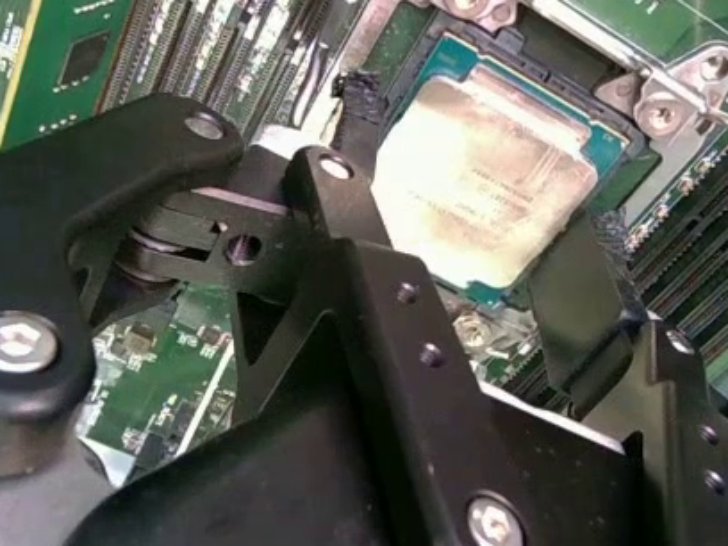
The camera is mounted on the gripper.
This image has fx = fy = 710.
<question>Is the gap between the camera and the spot at pixel 132,18 smaller than 10 centimeters? Return a boolean.</question>
<answer>False</answer>
<question>Estimate depth: the spot at pixel 334,336. Use centimeters.</question>
<answer>8.7</answer>
<question>If you measured from the camera, would the spot at pixel 561,452 or the spot at pixel 520,111 be closer?</question>
<answer>spot at pixel 561,452</answer>
<question>Next, the distance between the spot at pixel 334,336 and the spot at pixel 668,364. Use centimeters.</question>
<answer>5.4</answer>
<question>Could you estimate how far the spot at pixel 668,364 is from the camera (centimeters)?</question>
<answer>10.6</answer>
<question>If I'm looking through this camera, how far away is the spot at pixel 272,366 (centimeters)?</question>
<answer>10.2</answer>
<question>Distance of the spot at pixel 561,452 relative to the spot at pixel 132,18 (centimeters)?</question>
<answer>11.2</answer>
